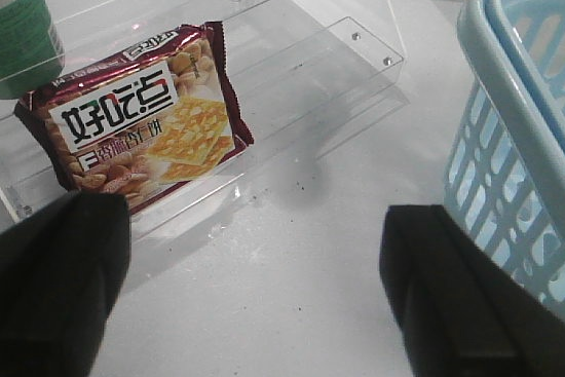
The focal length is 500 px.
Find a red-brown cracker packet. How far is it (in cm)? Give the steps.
Position in the image: (143, 121)
Edges: (53, 164), (230, 86)
Apparent size = √((230 − 53)² + (164 − 86)²) = 193 px
Physical size ≈ 13.7 cm
Distance from the camera = focal length × physical size ÷ apparent size = 500 × 13.7 ÷ 193 = 35.5 cm
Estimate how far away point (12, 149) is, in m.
0.442
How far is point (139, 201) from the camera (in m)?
0.379
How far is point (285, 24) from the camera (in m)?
0.556
